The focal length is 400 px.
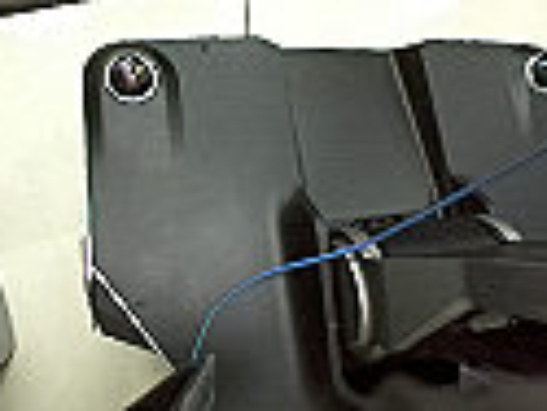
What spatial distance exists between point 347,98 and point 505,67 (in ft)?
0.758

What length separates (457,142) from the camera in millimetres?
518

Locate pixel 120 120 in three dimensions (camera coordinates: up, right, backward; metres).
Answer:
(0.091, -0.163, -0.419)

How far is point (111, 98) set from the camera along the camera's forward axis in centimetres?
42.0

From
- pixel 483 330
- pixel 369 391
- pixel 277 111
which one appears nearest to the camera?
pixel 483 330

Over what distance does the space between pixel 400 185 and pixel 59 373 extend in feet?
1.974

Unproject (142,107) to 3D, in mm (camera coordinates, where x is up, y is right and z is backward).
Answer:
(106, -142, -426)

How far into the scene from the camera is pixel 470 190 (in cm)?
45.4

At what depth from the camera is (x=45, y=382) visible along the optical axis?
0.627m

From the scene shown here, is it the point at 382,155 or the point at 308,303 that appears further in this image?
the point at 382,155

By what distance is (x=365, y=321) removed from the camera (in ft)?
1.122

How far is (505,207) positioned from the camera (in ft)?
1.683

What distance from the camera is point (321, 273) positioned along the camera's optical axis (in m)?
0.378

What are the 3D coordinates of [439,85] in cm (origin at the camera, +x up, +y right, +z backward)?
(16.0, 22.0, -53.0)

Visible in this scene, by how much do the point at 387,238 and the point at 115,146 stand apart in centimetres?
28.9

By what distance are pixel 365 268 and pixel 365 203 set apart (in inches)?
6.38

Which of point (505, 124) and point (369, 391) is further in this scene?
point (505, 124)

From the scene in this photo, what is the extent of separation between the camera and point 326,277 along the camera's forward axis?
0.371m

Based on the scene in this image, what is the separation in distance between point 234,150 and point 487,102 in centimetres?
35.8

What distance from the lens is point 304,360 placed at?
39.4 cm

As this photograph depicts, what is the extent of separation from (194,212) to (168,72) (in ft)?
0.524

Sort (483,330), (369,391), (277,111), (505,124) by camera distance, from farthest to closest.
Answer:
(505,124), (277,111), (369,391), (483,330)

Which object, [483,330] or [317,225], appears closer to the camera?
[483,330]
